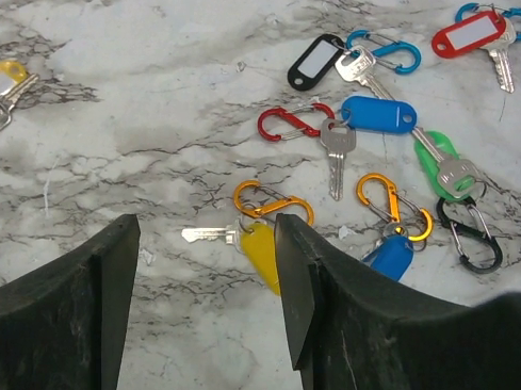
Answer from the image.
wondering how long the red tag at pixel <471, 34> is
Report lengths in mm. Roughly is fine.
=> 51
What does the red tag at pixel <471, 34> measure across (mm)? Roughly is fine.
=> 22
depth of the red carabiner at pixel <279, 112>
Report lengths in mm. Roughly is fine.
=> 277
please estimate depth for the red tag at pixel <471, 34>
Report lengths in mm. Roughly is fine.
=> 286
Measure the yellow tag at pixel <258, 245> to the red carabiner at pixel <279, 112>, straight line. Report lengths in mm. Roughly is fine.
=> 88
